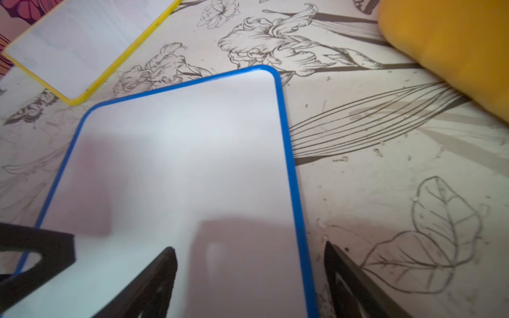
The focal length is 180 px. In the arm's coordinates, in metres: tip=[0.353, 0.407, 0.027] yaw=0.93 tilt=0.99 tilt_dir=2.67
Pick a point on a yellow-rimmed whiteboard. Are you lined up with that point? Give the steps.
Yellow-rimmed whiteboard: at (71, 50)
Spot straight below the gripper: (257, 258)
Gap right in the picture ≈ -0.276 m
Gap up in the picture ≈ 0.256 m
Picture right, in the arm's axes = (cos(yaw), sin(yaw)) = (cos(0.93), sin(0.93)) = (0.598, 0.802)
Picture up, in the arm's axes = (-sin(yaw), cos(yaw)) = (-0.802, 0.598)
Move = gap right × picture right + gap up × picture up = -0.276 × (0.598, 0.802) + 0.256 × (-0.802, 0.598) = (-0.370, -0.068) m
Target = tip + move = (0.353, 0.407) + (-0.370, -0.068) = (-0.017, 0.339) m
Length of the move = √((-0.370)² + (-0.068)²) = 0.376 m
Lined up (within 0.02 m)? 0.376 ≥ 0.02, so no
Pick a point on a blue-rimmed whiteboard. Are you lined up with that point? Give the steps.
Blue-rimmed whiteboard: at (177, 170)
Spot straight below the gripper: (257, 258)
Gap right in the picture ≈ -0.063 m
Gap up in the picture ≈ 0.058 m
Picture right, in the arm's axes = (cos(yaw), sin(yaw)) = (cos(0.93), sin(0.93)) = (0.598, 0.802)
Picture up, in the arm's axes = (-sin(yaw), cos(yaw)) = (-0.802, 0.598)
Move = gap right × picture right + gap up × picture up = -0.063 × (0.598, 0.802) + 0.058 × (-0.802, 0.598) = (-0.084, -0.016) m
Target = tip + move = (0.353, 0.407) + (-0.084, -0.016) = (0.269, 0.391) m
Length of the move = √((-0.084)² + (-0.016)²) = 0.086 m
Lined up (within 0.02 m)? 0.086 ≥ 0.02, so no
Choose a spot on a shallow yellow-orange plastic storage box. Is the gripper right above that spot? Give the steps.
Shallow yellow-orange plastic storage box: at (453, 34)
Spot straight below the gripper: (257, 258)
Gap right in the picture ≈ 0.122 m
Gap up in the picture ≈ 0.102 m
Picture right, in the arm's axes = (cos(yaw), sin(yaw)) = (cos(0.93), sin(0.93)) = (0.598, 0.802)
Picture up, in the arm's axes = (-sin(yaw), cos(yaw)) = (-0.802, 0.598)
Move = gap right × picture right + gap up × picture up = 0.122 × (0.598, 0.802) + 0.102 × (-0.802, 0.598) = (-0.009, 0.159) m
Target = tip + move = (0.353, 0.407) + (-0.009, 0.159) = (0.344, 0.566) m
Length of the move = √((-0.009)² + 0.159²) = 0.159 m
Lined up (within 0.02 m)? 0.159 ≥ 0.02, so no
